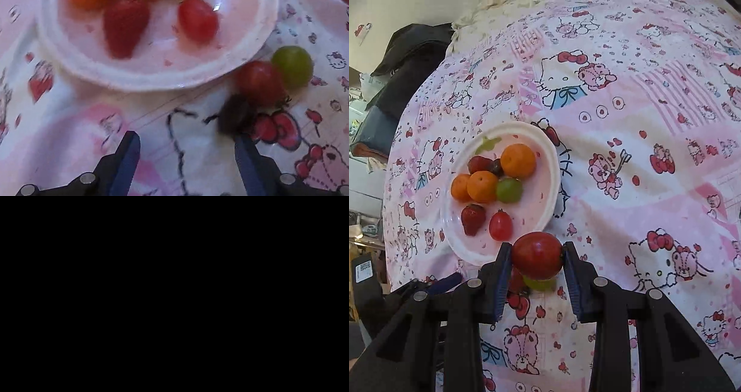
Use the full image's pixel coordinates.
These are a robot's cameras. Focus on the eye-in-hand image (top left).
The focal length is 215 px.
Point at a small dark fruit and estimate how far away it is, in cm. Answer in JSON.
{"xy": [236, 115], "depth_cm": 12.7}
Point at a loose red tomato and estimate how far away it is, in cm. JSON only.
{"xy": [258, 82], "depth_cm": 12.7}
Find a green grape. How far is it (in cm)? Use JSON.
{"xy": [293, 66], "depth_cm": 13.3}
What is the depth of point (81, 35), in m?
0.145
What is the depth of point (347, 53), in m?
0.156
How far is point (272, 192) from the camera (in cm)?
6.9
